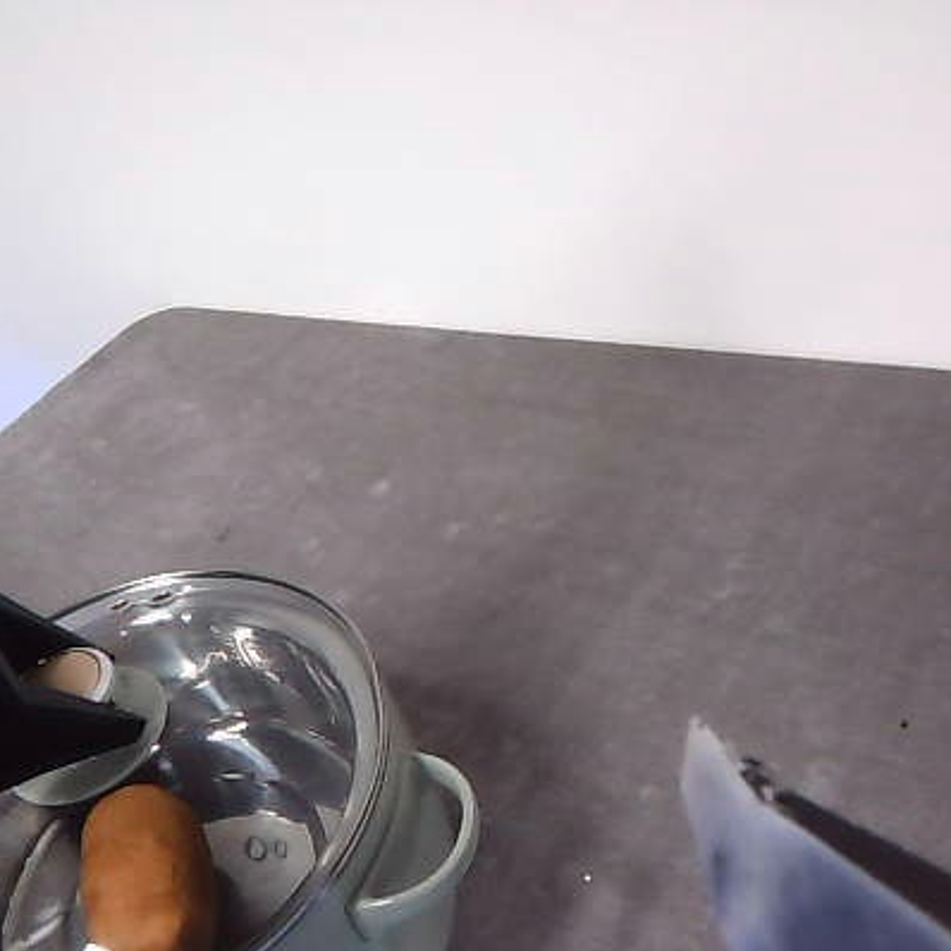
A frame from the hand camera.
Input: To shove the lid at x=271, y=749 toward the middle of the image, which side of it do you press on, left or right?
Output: left
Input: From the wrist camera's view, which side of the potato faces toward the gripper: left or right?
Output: right
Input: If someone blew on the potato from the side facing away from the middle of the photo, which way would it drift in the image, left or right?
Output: right
